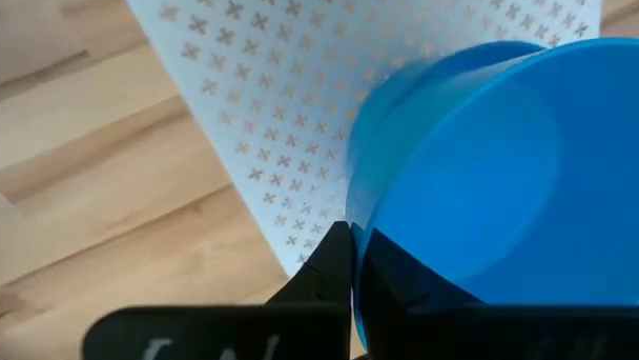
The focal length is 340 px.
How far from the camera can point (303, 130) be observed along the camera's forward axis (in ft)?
0.574

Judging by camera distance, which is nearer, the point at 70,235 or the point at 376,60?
the point at 376,60

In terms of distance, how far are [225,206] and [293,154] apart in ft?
0.580

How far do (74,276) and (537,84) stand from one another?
1.308 ft

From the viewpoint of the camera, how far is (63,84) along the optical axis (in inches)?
10.05

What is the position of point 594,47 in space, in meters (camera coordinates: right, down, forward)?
(0.075, -0.036, 0.091)

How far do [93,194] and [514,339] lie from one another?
34.1 centimetres

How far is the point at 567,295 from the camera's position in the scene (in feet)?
0.455

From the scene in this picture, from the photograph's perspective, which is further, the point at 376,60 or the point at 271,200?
the point at 271,200

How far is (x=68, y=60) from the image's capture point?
0.249 m

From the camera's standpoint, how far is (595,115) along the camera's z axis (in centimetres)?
12.4

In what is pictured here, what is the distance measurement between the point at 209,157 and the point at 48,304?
0.224 m

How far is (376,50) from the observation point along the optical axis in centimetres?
16.5

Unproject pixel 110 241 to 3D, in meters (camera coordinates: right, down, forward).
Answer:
(-0.197, 0.058, 0.321)

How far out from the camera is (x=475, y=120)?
0.128 m

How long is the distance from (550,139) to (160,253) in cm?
33.6

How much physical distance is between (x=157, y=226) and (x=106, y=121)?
4.20 inches

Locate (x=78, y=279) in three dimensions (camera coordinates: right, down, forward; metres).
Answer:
(-0.235, 0.097, 0.331)

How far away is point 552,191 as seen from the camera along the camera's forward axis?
0.493ft

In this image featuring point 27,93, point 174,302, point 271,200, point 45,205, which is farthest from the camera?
point 174,302

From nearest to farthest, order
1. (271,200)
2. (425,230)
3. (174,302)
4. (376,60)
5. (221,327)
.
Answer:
(221,327) → (425,230) → (376,60) → (271,200) → (174,302)

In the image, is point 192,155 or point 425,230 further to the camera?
point 192,155

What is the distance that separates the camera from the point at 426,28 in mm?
166
